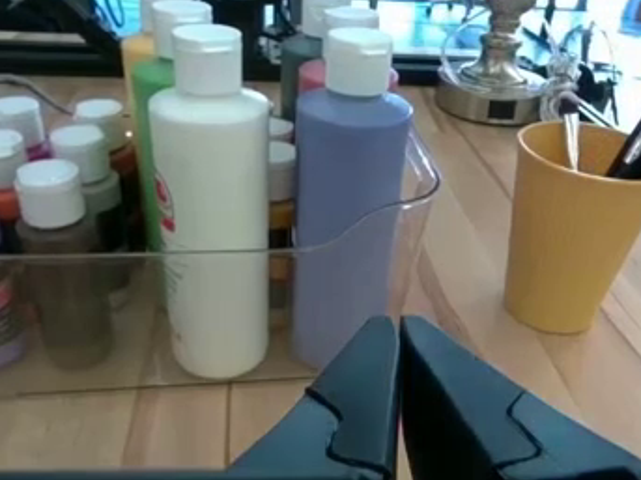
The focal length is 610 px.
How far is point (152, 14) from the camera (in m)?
0.264
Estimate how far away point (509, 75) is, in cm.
65.2
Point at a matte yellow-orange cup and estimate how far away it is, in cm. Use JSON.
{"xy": [582, 211], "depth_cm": 30.2}
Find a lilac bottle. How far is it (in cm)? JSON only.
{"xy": [352, 116], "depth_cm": 24.3}
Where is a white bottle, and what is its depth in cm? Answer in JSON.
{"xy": [208, 114], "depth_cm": 22.9}
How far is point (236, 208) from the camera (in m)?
0.253
